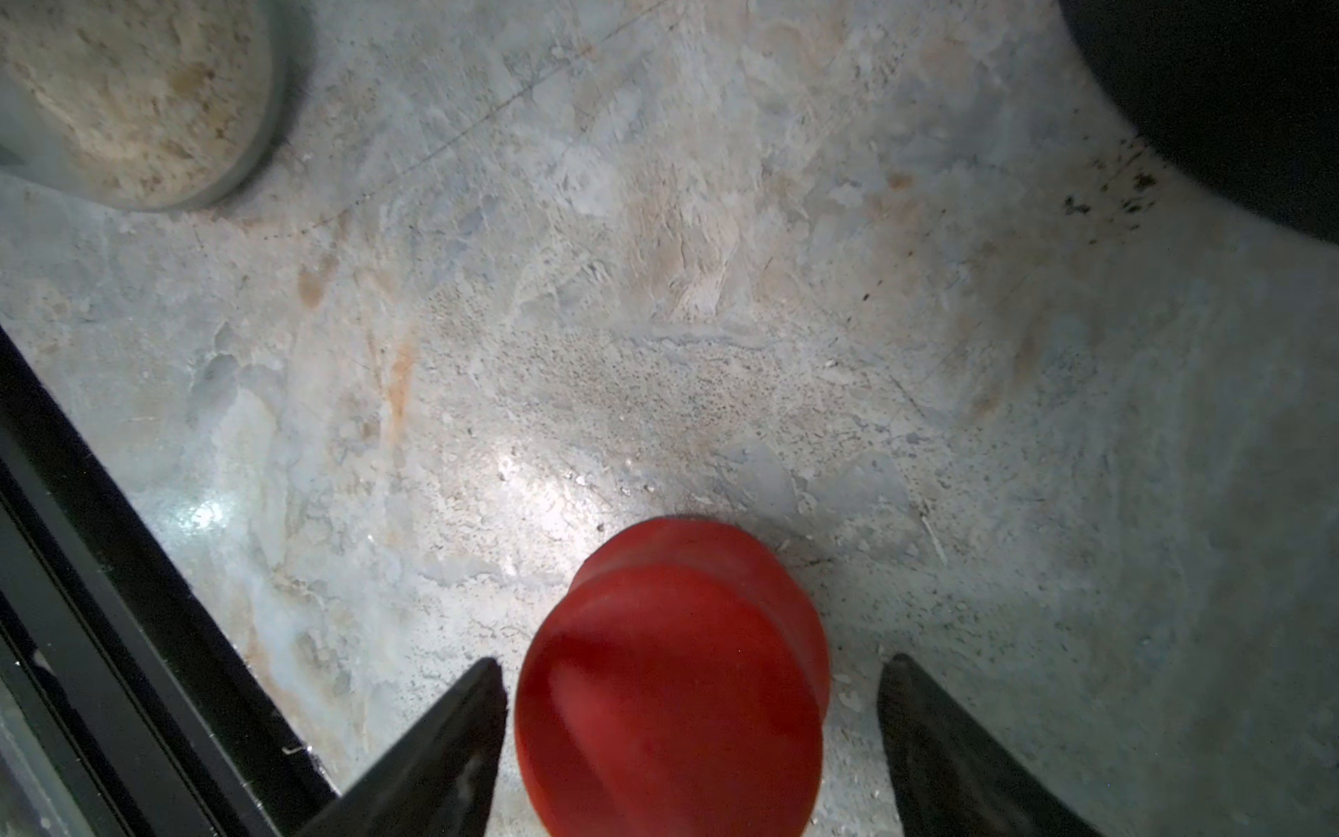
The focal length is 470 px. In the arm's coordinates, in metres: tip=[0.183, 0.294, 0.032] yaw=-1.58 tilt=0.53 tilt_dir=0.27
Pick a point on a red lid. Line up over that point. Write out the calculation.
Red lid: pixel (674, 681)
Where the gripper would land: (684, 681)
Gap right in the picture ≈ 0.000 m
Gap up in the picture ≈ 0.006 m
Picture right, in the arm's axes = (cos(yaw), sin(yaw)) = (cos(-1.58), sin(-1.58)) = (-0.009, -1.000)
Picture up, in the arm's axes = (-sin(yaw), cos(yaw)) = (1.000, -0.009)
Move = gap right * picture right + gap up * picture up = 0.000 * (-0.009, -1.000) + 0.006 * (1.000, -0.009) = (0.006, 0.000) m
Target = tip + move = (0.183, 0.294) + (0.006, 0.000) = (0.189, 0.294) m
Distance to move = sqrt(0.006^2 + 0.000^2) = 0.006 m
Lined up already (within 0.02 m)? 0.006 < 0.02, so yes
